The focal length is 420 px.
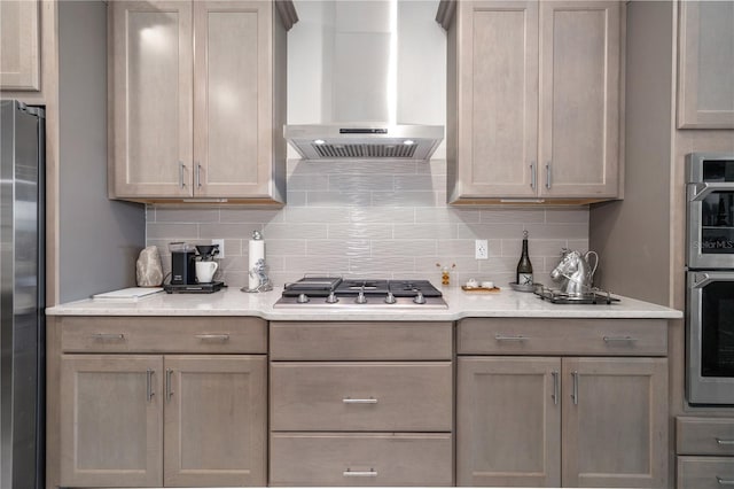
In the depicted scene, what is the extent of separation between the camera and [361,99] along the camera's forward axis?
7.33 ft

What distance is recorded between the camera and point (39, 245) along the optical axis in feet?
5.87

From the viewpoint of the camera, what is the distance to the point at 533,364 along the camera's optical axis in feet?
5.98

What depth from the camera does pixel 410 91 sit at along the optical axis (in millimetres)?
2557

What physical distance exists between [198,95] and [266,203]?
66cm

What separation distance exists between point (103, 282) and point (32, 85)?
94 centimetres

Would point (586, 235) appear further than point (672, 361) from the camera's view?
Yes

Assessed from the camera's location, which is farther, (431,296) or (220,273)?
(220,273)

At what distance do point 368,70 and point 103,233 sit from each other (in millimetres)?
1609

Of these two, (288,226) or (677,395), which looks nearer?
(677,395)

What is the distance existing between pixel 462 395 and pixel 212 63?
2.02 m

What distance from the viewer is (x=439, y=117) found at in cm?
255

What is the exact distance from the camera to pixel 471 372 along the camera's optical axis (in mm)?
1831

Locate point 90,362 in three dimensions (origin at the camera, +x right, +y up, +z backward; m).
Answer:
(-1.20, -0.51, -1.83)

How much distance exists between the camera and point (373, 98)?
2227 mm

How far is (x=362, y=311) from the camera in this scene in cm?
183

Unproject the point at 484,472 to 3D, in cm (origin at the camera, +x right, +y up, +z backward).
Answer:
(51, -98, -182)

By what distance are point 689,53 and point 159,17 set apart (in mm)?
2483

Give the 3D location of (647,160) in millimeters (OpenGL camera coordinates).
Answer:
(1310, 394, -1975)

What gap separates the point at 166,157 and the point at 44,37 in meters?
0.68

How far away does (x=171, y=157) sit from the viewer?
2.20m
